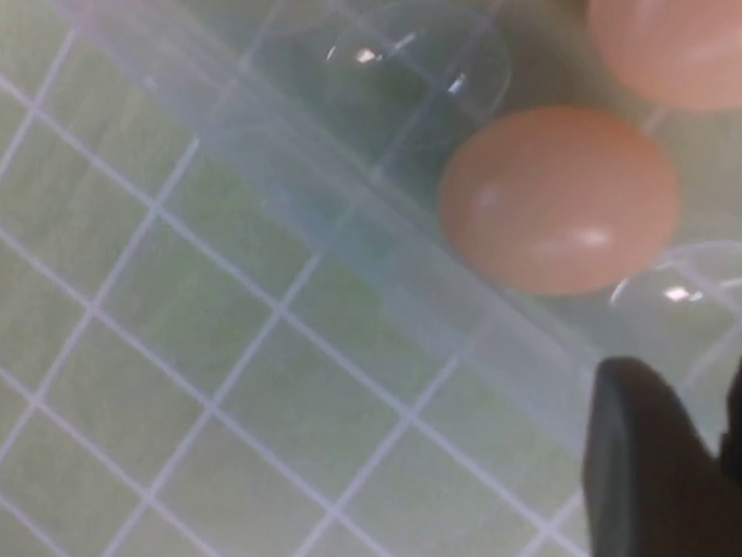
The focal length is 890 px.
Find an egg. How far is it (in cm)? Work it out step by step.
Pixel: (560, 200)
Edge pixels: (440, 200), (678, 200)
Apparent size = 678 − 440 = 238 px
True size ≈ 5.2 cm
Depth = focal length × true size ÷ apparent size = 890 × 5.2 ÷ 238 = 19.4 cm
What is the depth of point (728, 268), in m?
0.223
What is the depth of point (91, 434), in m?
0.294
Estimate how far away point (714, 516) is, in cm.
7.6
